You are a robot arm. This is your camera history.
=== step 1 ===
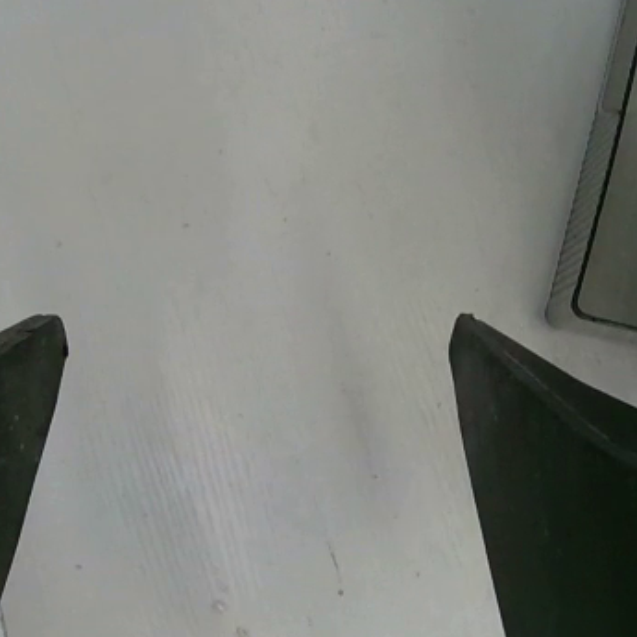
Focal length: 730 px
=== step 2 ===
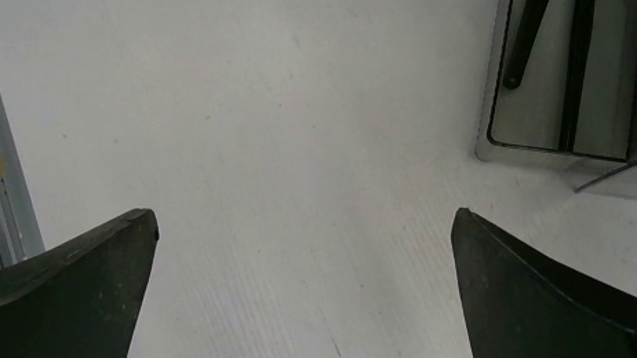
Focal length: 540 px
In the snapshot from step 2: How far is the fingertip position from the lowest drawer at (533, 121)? 23.6 cm.
